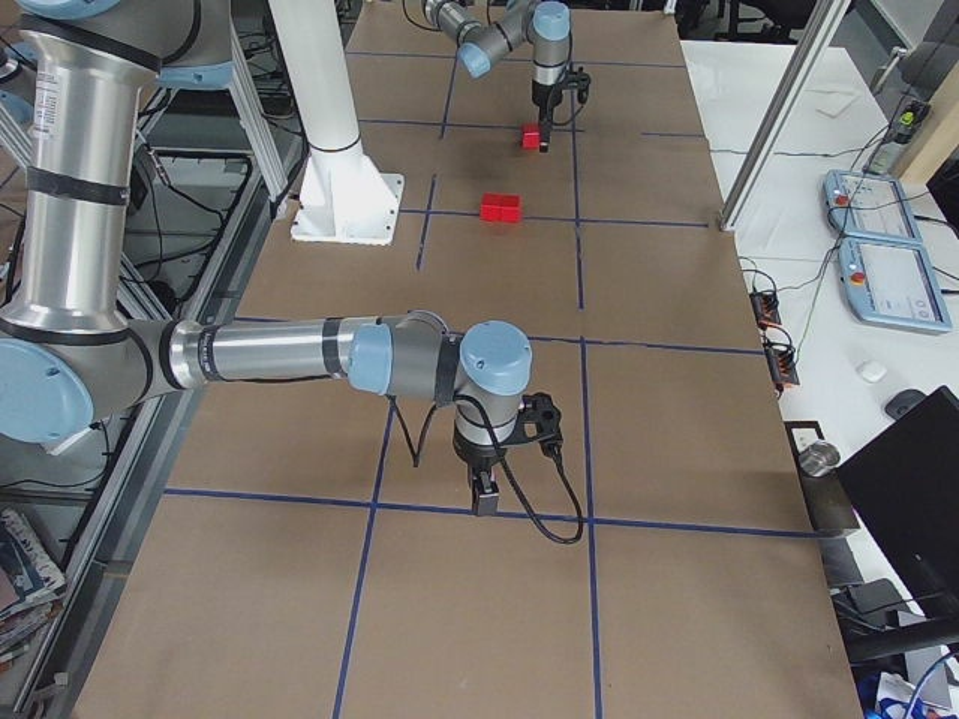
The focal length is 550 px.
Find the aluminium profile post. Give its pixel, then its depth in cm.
(827, 23), 101.5 cm
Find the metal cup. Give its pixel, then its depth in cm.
(817, 459), 108.7 cm
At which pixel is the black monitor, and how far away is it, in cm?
(905, 481), 85.5 cm
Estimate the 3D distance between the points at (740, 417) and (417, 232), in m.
0.88
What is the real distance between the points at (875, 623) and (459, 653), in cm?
74.7
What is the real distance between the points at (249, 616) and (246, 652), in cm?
5.3
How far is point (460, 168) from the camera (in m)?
1.59
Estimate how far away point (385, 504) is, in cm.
102.7
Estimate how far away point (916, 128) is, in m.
1.61
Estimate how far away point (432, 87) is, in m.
1.84
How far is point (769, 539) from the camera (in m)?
0.99
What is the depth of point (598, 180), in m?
1.56
